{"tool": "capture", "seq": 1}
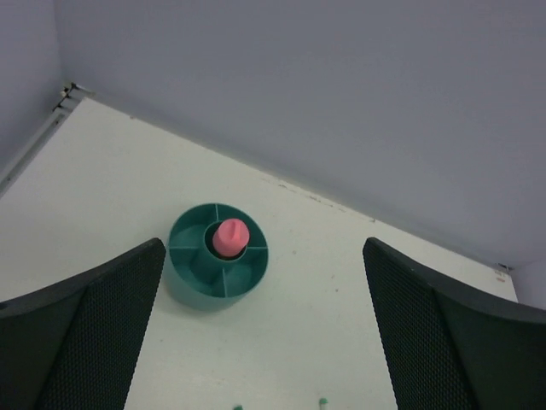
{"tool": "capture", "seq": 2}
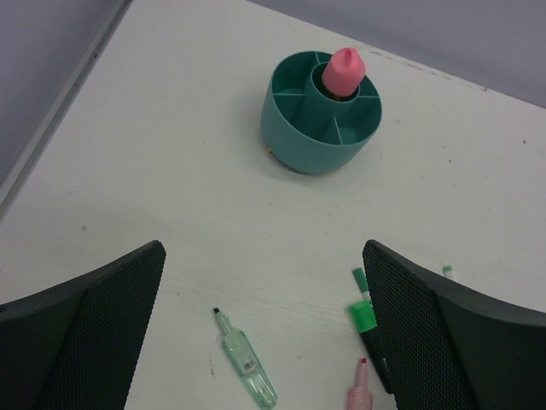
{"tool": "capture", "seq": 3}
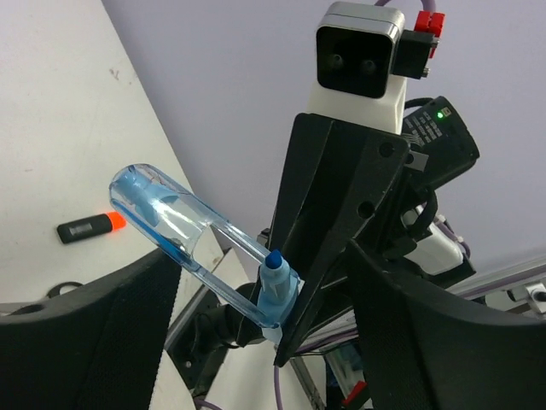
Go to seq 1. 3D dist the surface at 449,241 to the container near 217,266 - 659mm
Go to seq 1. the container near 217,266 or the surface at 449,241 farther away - the surface at 449,241
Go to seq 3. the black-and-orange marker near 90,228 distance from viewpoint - 416mm
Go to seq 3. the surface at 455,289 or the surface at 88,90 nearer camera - the surface at 88,90
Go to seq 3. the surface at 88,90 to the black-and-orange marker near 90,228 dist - 269mm
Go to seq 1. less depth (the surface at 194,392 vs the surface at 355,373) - the surface at 194,392
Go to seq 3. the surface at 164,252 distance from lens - 128mm
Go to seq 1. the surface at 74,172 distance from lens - 541mm
